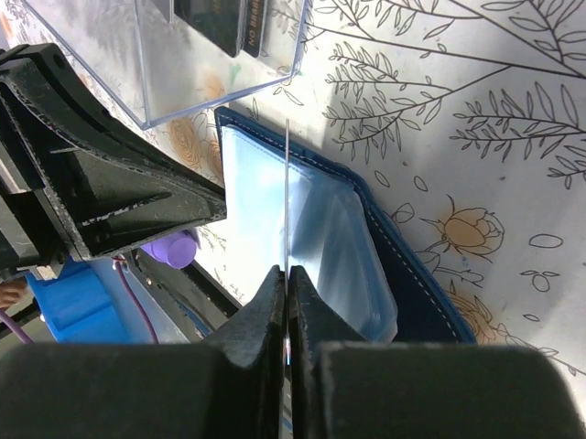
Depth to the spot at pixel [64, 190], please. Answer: roughly 19.1 centimetres
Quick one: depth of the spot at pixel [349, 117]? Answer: roughly 14.2 centimetres
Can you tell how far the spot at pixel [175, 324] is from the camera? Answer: roughly 45.7 centimetres
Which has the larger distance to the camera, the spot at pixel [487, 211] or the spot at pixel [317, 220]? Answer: the spot at pixel [317, 220]
